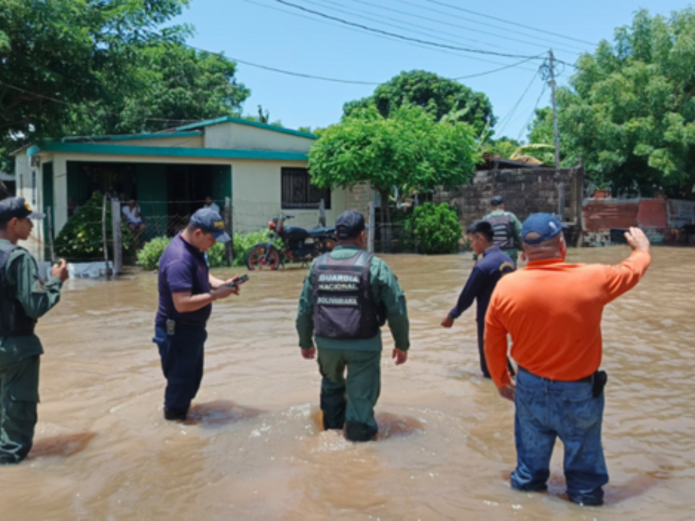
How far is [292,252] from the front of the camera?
15.8 m

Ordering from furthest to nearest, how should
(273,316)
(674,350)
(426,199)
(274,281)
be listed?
(426,199), (274,281), (273,316), (674,350)

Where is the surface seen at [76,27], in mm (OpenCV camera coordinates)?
(-5413, -4658, 13635)

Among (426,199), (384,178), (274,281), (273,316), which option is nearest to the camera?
(273,316)

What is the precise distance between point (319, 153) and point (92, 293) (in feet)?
27.3

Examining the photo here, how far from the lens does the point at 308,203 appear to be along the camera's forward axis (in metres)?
21.6

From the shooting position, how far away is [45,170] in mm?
17603

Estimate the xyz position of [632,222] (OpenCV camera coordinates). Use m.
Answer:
(9.39, -1.25, 22.50)

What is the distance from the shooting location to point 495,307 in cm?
364

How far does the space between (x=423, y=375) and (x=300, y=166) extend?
15025mm

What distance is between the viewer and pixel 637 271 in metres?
3.44

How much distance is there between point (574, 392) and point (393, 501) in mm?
1231

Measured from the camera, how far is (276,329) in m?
9.14

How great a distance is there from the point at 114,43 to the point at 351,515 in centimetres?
1362

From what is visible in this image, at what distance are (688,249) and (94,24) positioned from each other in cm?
1755

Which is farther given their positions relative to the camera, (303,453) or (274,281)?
(274,281)

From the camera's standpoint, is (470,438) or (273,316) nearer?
(470,438)

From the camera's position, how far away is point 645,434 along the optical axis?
507 cm

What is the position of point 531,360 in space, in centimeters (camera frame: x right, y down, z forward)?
(96, 52, 357)

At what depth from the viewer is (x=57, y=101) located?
14919mm

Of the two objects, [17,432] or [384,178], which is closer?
[17,432]

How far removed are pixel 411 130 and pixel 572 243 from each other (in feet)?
20.9

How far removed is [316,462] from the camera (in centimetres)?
447
